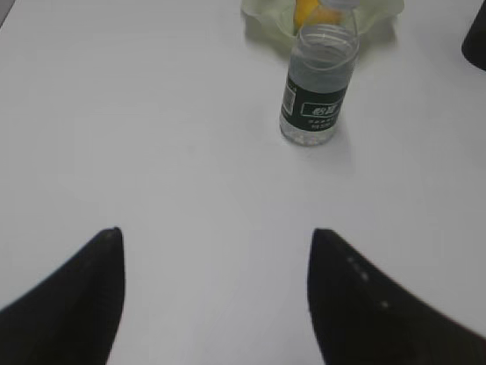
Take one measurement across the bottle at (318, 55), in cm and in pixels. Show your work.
Real size ≈ 5.5 cm
Edge pixels: (293, 48), (354, 67)
Apparent size = √((354 - 293)² + (67 - 48)²) = 64 px
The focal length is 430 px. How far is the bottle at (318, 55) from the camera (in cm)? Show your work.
Distance = focal length · real size / apparent size = 430 · 5.5 / 64 = 37.0 cm
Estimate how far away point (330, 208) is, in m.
0.40
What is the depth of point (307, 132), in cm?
43.0
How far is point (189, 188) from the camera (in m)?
0.42
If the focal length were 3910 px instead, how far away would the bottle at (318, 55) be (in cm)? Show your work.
Distance = focal length · real size / apparent size = 3910 · 5.5 / 64 = 336.0 cm
